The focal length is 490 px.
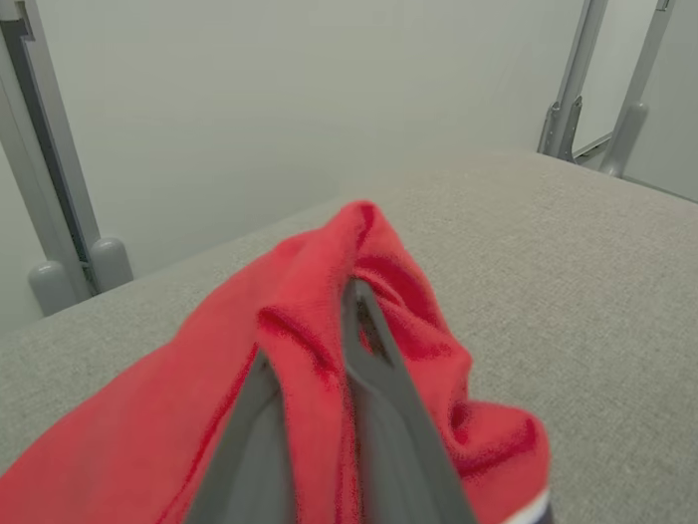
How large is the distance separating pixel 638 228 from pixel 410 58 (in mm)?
475

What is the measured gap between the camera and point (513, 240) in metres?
0.348

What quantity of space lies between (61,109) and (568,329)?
1.604 feet

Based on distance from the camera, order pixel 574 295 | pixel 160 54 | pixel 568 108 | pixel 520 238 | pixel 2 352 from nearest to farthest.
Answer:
1. pixel 2 352
2. pixel 574 295
3. pixel 520 238
4. pixel 160 54
5. pixel 568 108

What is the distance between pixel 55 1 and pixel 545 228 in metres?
0.465

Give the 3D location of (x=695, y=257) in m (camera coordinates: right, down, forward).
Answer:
(0.250, -0.003, 0.350)

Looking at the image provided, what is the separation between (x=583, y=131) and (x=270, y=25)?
2.920 ft

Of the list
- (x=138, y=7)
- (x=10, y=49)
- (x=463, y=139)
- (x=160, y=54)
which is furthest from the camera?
(x=463, y=139)

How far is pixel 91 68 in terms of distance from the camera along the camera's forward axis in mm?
467

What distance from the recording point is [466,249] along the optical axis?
13.13 inches

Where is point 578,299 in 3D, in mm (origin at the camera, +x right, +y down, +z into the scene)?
(139, 23, 297)

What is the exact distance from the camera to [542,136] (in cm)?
109.1

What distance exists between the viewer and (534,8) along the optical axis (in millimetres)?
868

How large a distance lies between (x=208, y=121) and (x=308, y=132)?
153 millimetres

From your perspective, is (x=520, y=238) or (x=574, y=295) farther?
(x=520, y=238)

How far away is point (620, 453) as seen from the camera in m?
0.212

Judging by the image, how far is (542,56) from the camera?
95.7cm

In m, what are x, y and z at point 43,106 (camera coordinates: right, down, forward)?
(-0.296, -0.151, 0.456)

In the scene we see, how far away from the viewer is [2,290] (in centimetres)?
50.6

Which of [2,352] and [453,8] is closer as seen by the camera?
[2,352]

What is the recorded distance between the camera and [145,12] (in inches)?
18.59

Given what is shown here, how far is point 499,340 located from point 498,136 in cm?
83.2
